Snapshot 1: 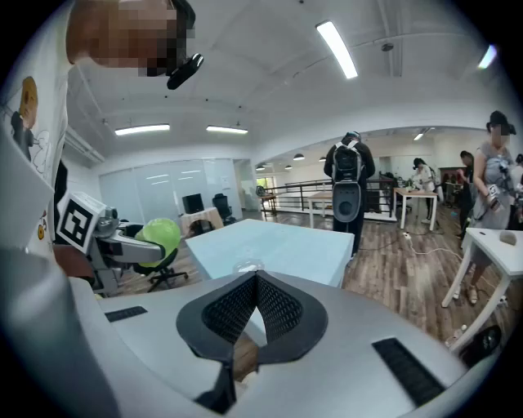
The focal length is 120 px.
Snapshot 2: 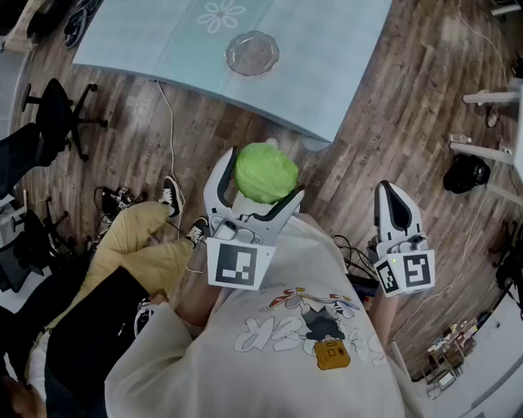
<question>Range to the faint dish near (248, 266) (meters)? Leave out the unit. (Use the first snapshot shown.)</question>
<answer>0.59</answer>
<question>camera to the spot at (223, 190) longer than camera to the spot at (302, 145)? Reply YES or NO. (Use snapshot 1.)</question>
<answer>YES</answer>
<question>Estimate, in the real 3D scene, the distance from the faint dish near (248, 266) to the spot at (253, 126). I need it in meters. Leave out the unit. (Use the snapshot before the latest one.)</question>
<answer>4.38</answer>
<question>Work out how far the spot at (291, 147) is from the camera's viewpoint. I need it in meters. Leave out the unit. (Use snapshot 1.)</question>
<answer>3.35</answer>
